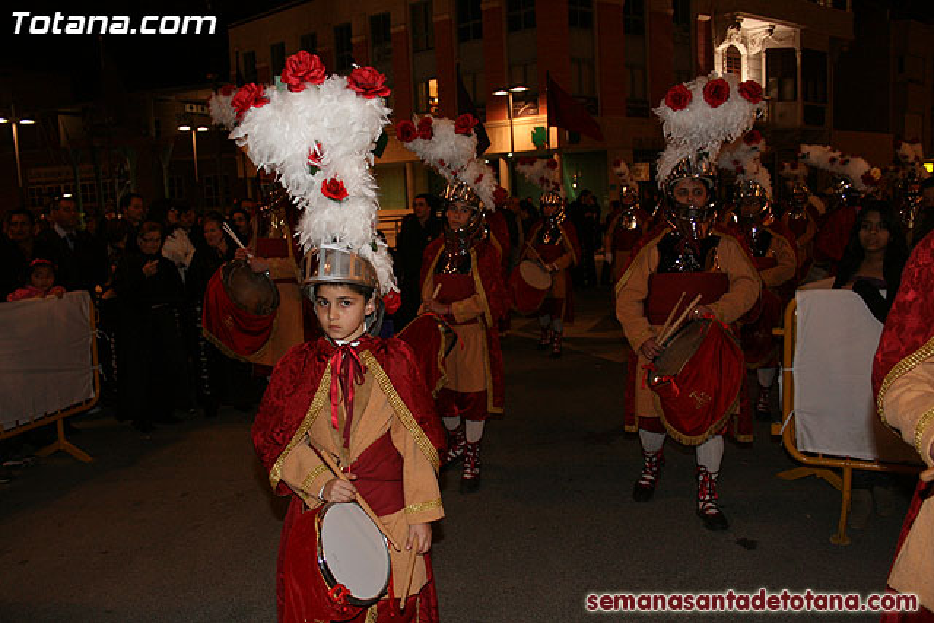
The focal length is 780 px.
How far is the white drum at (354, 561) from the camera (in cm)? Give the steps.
Endpoints: (353, 501), (354, 606)
True span ≈ 34.3 cm
Span in pixels = √((354 − 353)² + (606 − 501)²) = 105 px
Depth = focal length × true span / span in pixels = 780 × 34.3 / 105 = 254.8 cm
